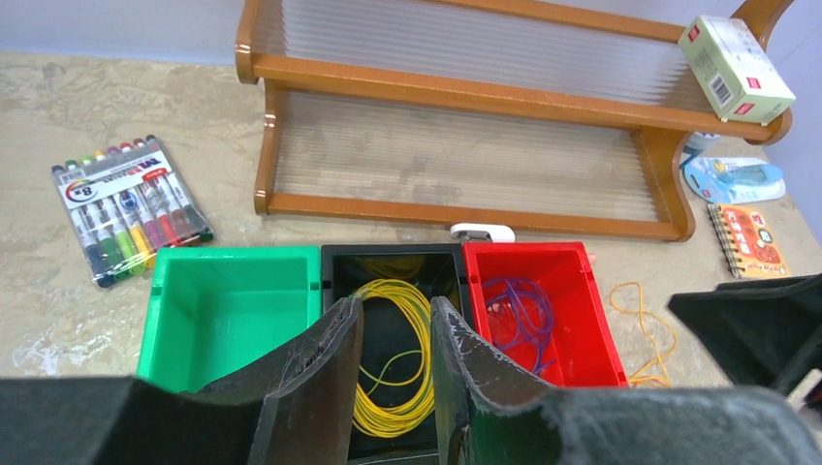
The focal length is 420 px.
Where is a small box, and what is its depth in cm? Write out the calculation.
Pixel: (742, 68)
Opposite edges: (703, 90), (762, 50)
Size in pixels = √((762 − 703)² + (90 − 50)²) = 71 px
Real size ≈ 6.4 cm
Distance = focal length × real size ÷ size in pixels = 420 × 6.4 ÷ 71 = 37.9 cm
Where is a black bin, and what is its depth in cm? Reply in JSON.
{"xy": [333, 263], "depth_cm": 33.4}
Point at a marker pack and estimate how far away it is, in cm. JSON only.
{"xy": [131, 207], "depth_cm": 39.2}
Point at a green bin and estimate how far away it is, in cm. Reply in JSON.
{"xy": [228, 311], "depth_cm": 37.6}
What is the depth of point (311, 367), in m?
0.083
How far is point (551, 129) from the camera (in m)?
0.563
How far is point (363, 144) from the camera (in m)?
0.491
